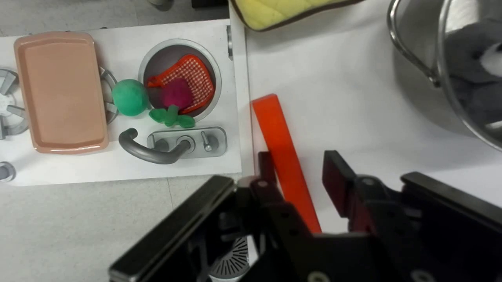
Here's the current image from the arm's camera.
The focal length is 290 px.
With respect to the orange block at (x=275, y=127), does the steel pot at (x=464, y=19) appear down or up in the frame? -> up
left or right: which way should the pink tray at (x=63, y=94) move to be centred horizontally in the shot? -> right
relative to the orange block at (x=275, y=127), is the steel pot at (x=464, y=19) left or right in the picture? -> right
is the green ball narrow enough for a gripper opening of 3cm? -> no
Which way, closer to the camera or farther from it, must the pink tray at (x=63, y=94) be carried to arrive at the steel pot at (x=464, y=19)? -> closer
